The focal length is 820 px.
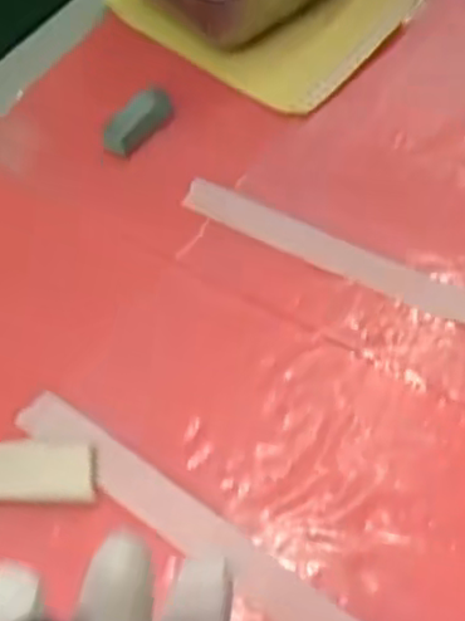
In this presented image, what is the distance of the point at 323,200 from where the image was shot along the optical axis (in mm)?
404

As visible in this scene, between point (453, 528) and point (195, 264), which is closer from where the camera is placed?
point (453, 528)

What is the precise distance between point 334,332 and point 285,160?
0.104 m

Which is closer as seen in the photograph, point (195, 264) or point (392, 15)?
point (195, 264)

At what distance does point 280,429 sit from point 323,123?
0.573 ft

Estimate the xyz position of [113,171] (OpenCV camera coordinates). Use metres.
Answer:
(-0.061, -0.071, 0.424)

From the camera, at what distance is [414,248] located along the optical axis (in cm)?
39.0

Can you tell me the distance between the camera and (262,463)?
332mm

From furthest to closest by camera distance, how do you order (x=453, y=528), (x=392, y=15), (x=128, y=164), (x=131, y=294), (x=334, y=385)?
(x=392, y=15) > (x=128, y=164) > (x=131, y=294) > (x=334, y=385) > (x=453, y=528)

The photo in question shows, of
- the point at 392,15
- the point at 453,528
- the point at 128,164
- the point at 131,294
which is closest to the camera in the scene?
the point at 453,528

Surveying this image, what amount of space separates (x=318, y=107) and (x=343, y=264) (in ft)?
0.334

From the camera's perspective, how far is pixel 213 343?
365 millimetres

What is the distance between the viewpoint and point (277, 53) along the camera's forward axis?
1.487 feet

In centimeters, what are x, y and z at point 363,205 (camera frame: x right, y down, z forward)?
(6.5, -5.2, 40.3)

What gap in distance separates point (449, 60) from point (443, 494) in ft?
0.825

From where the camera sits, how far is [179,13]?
46.9 cm

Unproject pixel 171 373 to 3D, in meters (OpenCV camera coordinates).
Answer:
(-0.027, 0.028, 0.358)

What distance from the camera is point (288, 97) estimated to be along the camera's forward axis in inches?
17.39

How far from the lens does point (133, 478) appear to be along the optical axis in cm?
33.1

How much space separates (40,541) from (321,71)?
28.3cm

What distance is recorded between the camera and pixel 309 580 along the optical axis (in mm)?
304

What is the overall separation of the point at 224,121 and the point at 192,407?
0.167m
